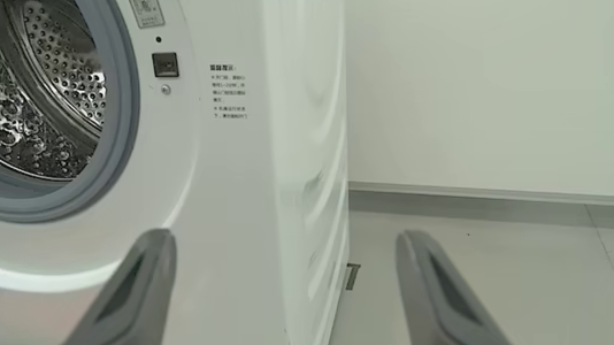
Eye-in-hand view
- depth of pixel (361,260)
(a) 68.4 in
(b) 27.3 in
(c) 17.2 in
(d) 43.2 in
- d
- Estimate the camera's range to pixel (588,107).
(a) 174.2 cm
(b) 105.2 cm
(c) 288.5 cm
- b
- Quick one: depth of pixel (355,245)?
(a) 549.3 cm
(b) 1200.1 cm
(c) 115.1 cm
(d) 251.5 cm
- c
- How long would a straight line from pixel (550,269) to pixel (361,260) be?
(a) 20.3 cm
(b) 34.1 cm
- b
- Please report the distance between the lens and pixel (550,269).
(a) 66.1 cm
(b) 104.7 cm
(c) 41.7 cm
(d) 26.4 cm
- b
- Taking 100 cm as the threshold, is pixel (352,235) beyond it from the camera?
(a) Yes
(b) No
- a
